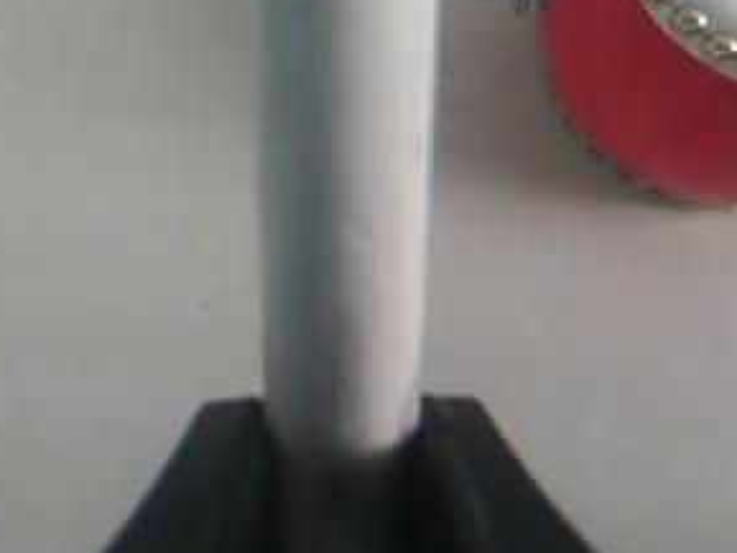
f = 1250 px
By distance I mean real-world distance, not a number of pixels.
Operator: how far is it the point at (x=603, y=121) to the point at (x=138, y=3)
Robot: 172mm
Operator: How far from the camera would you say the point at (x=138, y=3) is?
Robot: 449mm
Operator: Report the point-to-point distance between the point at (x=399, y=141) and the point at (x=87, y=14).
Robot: 380mm
